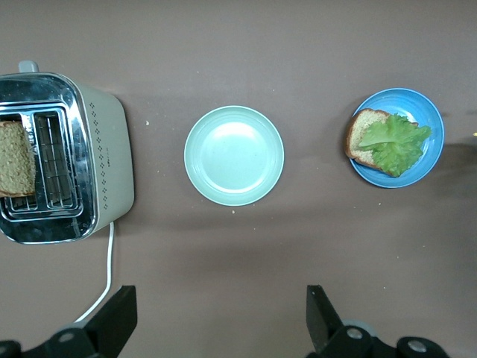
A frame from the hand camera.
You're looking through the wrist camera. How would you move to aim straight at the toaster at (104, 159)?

The offset is 20.7 cm to the left and 7.1 cm up.

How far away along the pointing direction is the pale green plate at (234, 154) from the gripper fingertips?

Close to 43.1 cm.

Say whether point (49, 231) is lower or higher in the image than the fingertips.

Point (49, 231) is higher in the image.

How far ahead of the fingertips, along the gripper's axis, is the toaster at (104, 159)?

The toaster at (104, 159) is 30.0 cm ahead.

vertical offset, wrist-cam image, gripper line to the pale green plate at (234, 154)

Nudge it 8.0 cm up.

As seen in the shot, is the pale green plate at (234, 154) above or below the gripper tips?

The pale green plate at (234, 154) appears above the gripper tips in the shot.

